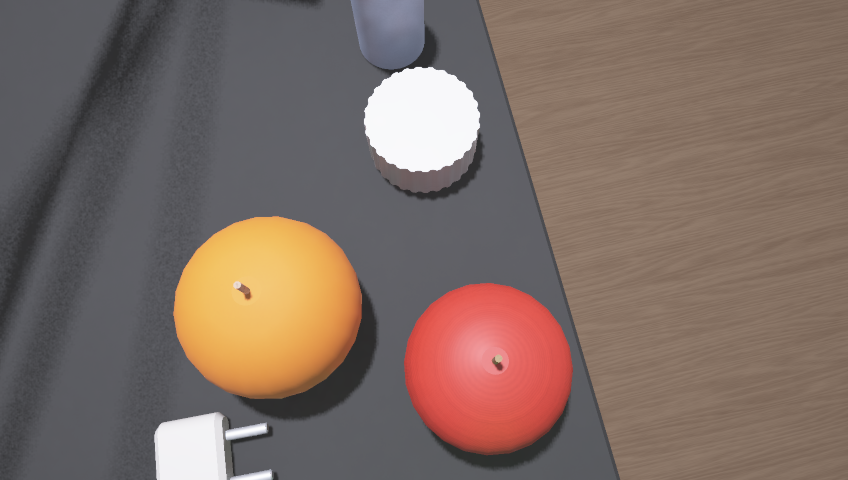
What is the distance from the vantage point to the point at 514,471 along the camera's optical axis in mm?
249

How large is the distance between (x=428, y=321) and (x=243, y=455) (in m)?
0.11

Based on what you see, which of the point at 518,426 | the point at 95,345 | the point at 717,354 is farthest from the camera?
the point at 717,354

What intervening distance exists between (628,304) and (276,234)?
869mm

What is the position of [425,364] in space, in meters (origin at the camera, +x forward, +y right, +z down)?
(0.211, 0.001, 0.045)

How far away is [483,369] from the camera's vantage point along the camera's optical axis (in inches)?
7.95

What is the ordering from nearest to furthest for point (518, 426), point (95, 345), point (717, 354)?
point (518, 426)
point (95, 345)
point (717, 354)

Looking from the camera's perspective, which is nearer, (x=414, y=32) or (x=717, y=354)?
(x=414, y=32)

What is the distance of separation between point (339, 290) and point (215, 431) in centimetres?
8.5

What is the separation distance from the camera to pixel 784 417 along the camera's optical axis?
93.0cm

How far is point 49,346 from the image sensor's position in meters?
0.27

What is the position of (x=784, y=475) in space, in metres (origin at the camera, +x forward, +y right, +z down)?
(0.907, 0.558, 0.365)

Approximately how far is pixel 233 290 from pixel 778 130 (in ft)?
3.73

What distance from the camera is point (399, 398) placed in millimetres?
258

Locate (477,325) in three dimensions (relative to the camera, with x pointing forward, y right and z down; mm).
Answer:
(208, 19, 30)

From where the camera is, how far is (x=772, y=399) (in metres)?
0.94

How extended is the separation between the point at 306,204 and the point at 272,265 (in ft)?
0.26

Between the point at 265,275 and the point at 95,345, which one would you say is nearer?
the point at 265,275

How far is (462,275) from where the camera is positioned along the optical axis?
0.895ft

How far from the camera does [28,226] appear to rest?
28.2 cm

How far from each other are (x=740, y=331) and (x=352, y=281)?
0.93 m

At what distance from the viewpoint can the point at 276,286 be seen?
20.6 centimetres

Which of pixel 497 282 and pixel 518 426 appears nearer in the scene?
pixel 518 426
